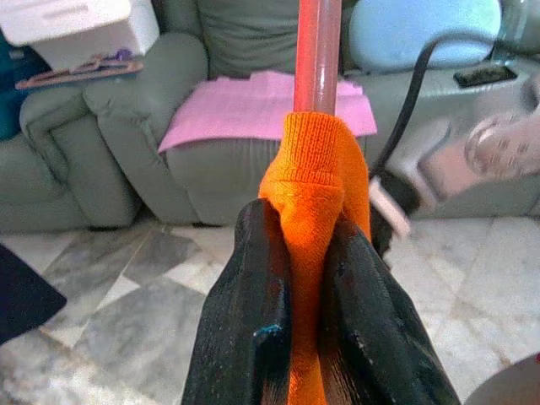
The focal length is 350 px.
For the spot at column 276, row 96 versus the spot at column 355, row 303, the deeper object is the spot at column 276, row 96.
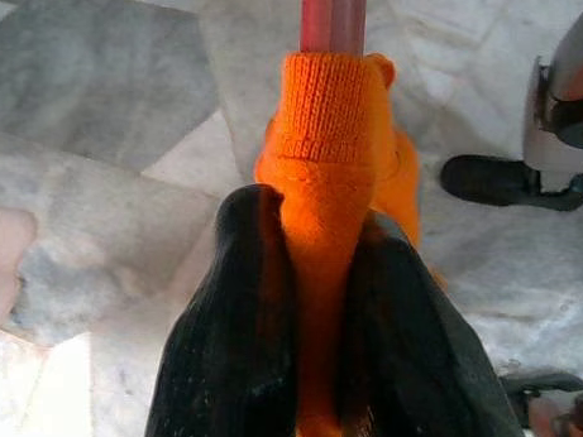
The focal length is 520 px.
For the spot at column 295, row 227 versus the spot at column 469, row 27, the deeper object is the spot at column 469, row 27.
